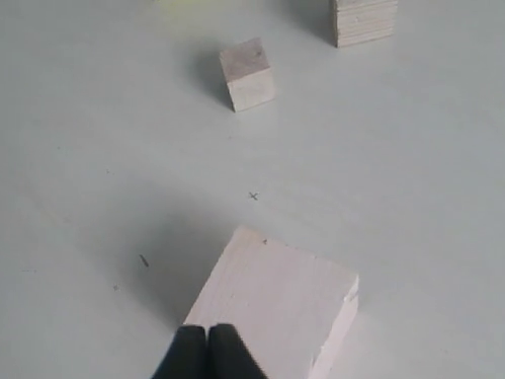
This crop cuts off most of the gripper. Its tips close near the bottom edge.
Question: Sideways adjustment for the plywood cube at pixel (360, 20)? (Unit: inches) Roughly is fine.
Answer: 6 inches right

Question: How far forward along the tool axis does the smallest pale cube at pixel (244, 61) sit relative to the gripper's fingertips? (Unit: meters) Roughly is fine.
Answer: about 0.35 meters

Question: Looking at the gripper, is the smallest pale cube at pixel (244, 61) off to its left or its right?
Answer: right

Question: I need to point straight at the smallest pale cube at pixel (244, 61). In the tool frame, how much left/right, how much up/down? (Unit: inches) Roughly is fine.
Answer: 2 inches right / 2 inches up

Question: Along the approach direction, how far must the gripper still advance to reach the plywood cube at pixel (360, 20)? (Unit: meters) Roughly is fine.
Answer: about 0.37 meters

